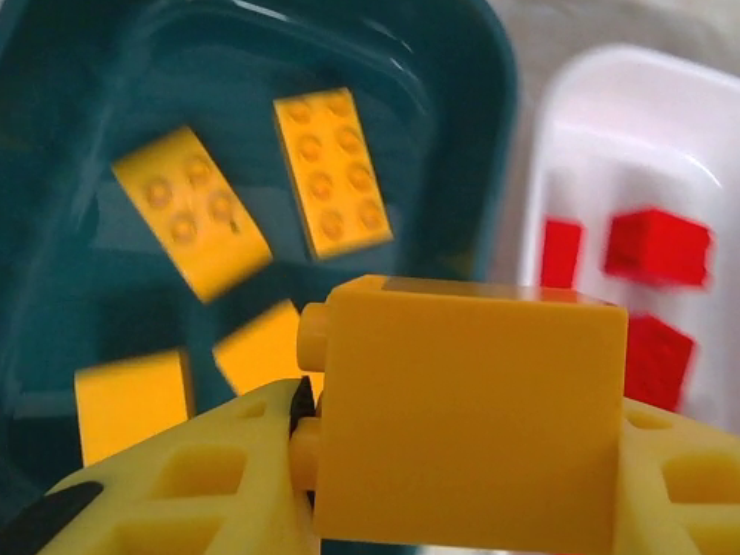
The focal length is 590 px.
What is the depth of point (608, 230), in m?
0.299
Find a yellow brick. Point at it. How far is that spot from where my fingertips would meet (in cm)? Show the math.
Where the fingertips would meet: at (453, 424), depth: about 9.4 cm
Yellow brick: at (172, 183), depth: about 21.7 cm
Forward = object depth - fingertip depth = 21.7 - 9.4 = 12.3 cm
Right of the fingertips: about -10.4 cm
Down from the fingertips: about -4.5 cm
Straight-line distance = sqrt(forward^2 + right^2 + down^2) = sqrt(12.3^2 + (-10.4)^2 + (-4.5)^2) = 16.7 cm
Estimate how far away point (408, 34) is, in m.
0.252
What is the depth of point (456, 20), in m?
0.231
